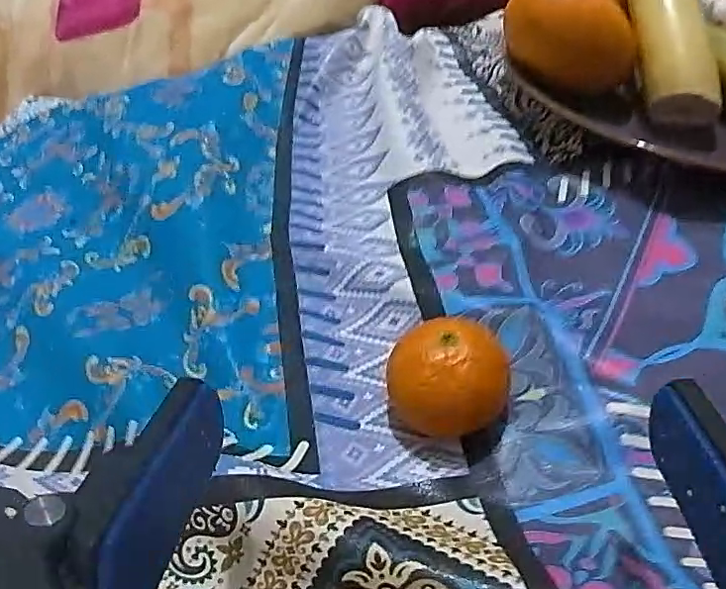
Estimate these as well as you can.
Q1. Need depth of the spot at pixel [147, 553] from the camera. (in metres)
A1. Maybe 0.081 metres.

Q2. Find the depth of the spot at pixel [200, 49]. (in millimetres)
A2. The camera is 468 millimetres from the spot at pixel [200, 49].

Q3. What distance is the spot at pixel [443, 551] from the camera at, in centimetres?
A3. About 13.3 centimetres.

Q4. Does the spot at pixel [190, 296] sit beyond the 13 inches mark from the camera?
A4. no

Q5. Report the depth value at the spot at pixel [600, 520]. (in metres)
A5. I'd say 0.141 metres.

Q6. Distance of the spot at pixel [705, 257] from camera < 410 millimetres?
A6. yes

